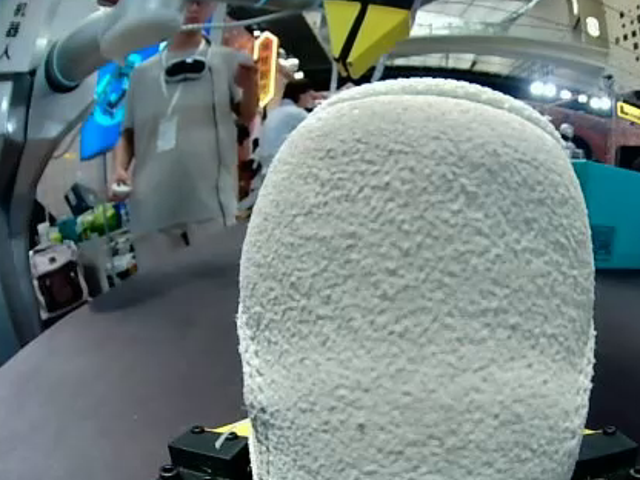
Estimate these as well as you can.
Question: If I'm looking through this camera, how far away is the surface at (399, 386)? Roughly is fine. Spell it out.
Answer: Four centimetres

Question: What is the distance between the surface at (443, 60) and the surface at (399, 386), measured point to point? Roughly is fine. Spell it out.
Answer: Six hundred ninety-seven centimetres

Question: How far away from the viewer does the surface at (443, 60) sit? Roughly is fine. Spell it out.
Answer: Five hundred fifty-one centimetres

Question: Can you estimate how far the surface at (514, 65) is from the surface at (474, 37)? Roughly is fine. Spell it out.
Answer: Ninety-four centimetres

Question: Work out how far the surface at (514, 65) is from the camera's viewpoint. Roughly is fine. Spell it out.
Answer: Four hundred eighty-two centimetres

